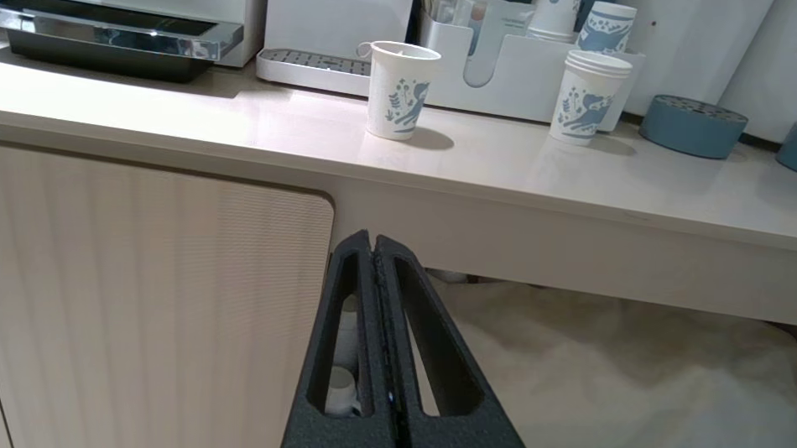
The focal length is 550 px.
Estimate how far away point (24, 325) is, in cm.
64.8
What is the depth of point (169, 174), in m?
0.531
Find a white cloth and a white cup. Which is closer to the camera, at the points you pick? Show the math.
White cloth: at (647, 391), depth: about 79.5 cm
White cup: at (610, 22), depth: about 68.4 cm
Compare the depths: 68.4 < 79.5
Answer: white cup
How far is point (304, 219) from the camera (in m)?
0.550
